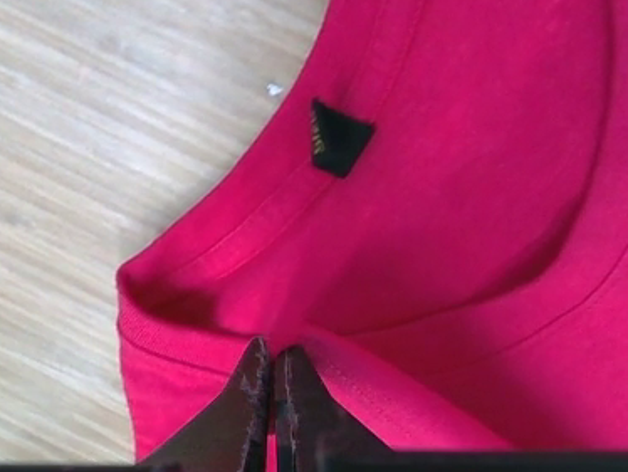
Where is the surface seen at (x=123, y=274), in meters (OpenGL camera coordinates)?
(-0.058, -0.012, -0.199)

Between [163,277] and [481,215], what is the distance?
95 mm

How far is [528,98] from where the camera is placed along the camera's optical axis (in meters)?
0.163

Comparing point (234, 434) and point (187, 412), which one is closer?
point (234, 434)

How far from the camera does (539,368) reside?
19.3cm

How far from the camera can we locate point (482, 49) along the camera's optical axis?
16.0 centimetres

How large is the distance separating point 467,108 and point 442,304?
5.7cm

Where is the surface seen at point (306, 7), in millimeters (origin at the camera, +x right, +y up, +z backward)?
(-2, 56, -166)

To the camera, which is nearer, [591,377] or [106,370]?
[591,377]

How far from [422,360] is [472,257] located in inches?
1.43

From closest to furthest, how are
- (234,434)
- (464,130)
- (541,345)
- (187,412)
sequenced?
(234,434), (464,130), (541,345), (187,412)

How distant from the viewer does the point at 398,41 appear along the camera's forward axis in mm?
161

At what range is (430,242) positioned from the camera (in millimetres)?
182

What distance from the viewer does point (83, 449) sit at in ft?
0.829

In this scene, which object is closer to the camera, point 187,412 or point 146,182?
point 146,182

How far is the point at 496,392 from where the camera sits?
198mm

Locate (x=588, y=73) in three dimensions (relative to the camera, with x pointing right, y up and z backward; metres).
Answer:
(0.064, 0.038, -0.158)

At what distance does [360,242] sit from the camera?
0.185 metres

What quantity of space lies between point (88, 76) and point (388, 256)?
0.322 feet

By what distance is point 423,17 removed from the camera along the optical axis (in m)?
0.158

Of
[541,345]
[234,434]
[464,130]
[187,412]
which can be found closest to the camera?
[234,434]

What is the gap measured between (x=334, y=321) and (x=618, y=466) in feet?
0.539

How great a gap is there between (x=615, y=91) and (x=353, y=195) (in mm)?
68
